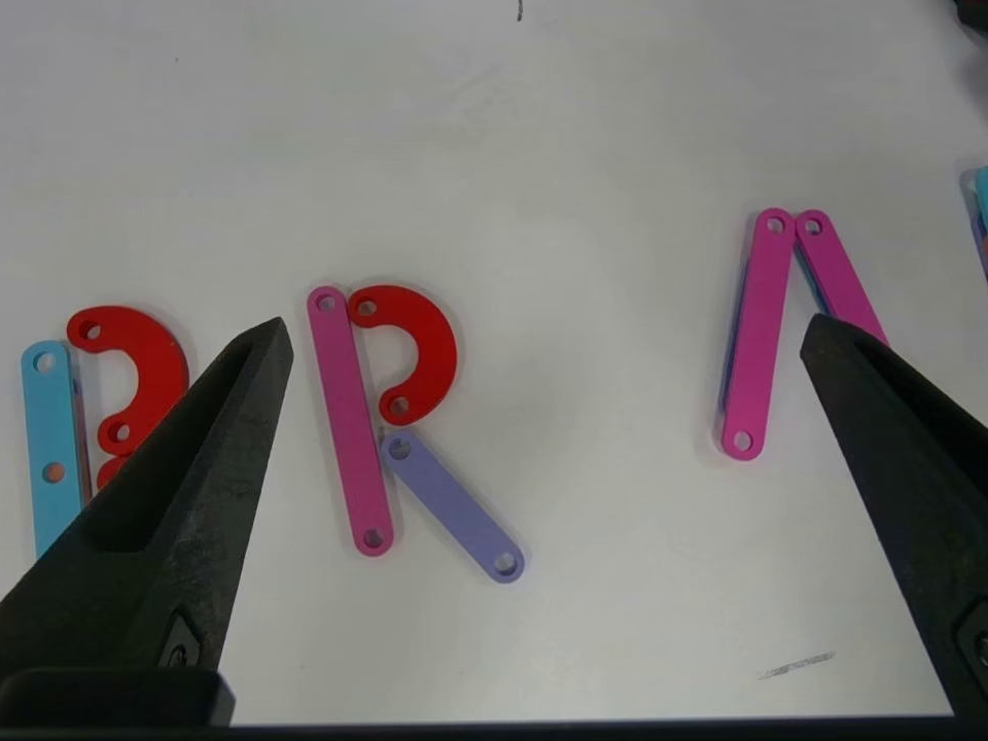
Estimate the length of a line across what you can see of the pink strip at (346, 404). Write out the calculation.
Actual span ≈ 13.1 cm
Opposite edges: (322, 287), (377, 555)
Apparent span = √((377 - 322)² + (555 - 287)²) = 274 px
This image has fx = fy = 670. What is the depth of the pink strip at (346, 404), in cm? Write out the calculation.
Distance = focal length × actual span / apparent span = 670 × 13.1 / 274 = 32.0 cm
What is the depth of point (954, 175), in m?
0.37
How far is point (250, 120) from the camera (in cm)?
35.0
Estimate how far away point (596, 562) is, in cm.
31.1
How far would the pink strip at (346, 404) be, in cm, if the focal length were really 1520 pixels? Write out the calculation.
Distance = focal length × actual span / apparent span = 1520 × 13.1 / 274 = 72.7 cm
